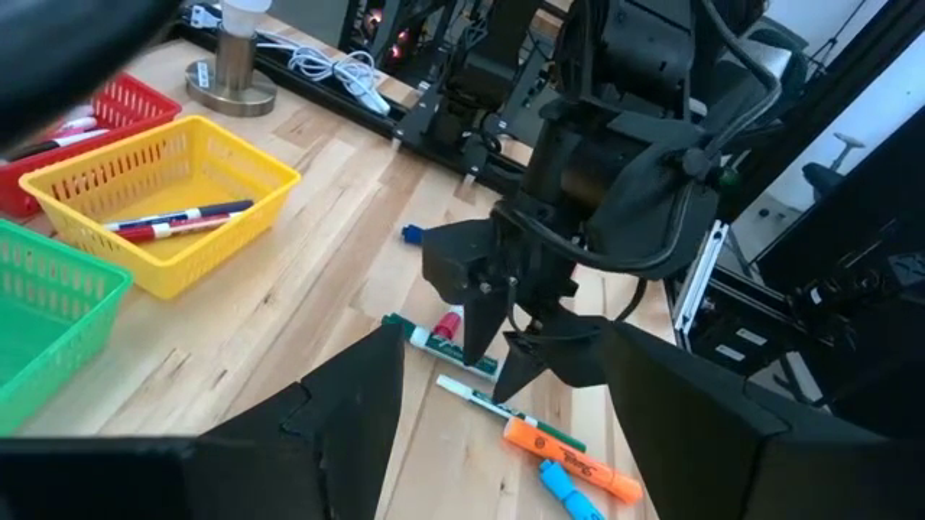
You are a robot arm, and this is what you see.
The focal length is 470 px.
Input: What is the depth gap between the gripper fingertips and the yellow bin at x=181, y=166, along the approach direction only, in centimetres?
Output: 32.3 centimetres.
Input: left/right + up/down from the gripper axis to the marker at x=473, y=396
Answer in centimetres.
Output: Left: 0.5 centimetres, then down: 17.5 centimetres.
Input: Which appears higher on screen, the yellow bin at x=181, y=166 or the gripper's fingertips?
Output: The yellow bin at x=181, y=166.
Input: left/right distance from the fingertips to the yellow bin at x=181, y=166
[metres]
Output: Left: 0.266 metres.
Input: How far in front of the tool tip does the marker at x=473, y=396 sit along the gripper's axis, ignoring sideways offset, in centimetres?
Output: 22.5 centimetres.
